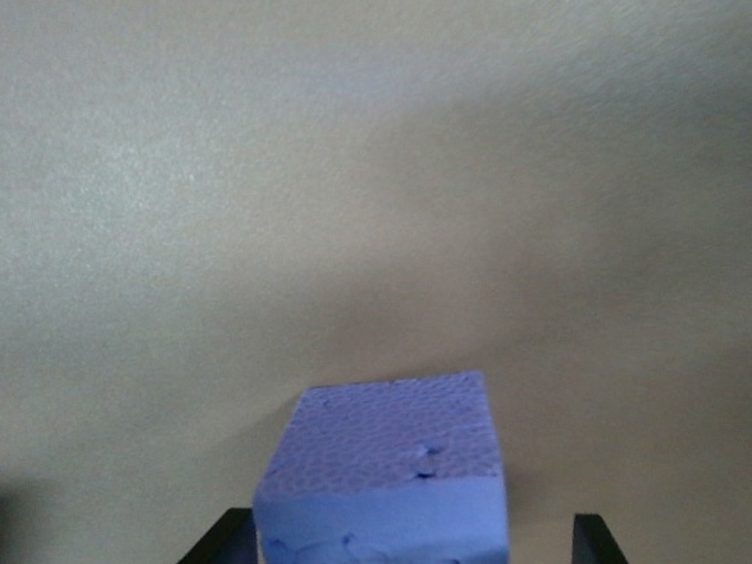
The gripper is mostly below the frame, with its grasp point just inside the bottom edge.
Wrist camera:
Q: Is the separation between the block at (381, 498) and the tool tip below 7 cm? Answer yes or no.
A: Yes.
